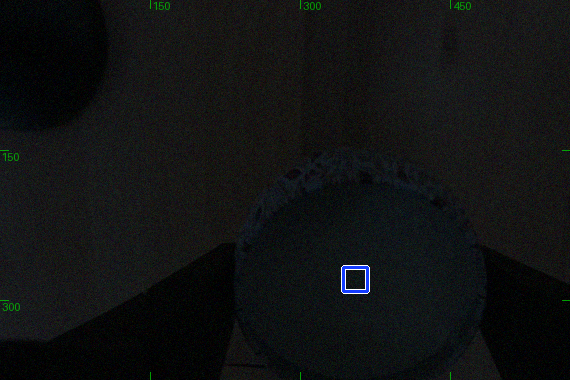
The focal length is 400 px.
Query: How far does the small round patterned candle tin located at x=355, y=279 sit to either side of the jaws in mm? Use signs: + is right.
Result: -2
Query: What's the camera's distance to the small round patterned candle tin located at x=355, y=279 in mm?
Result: 86
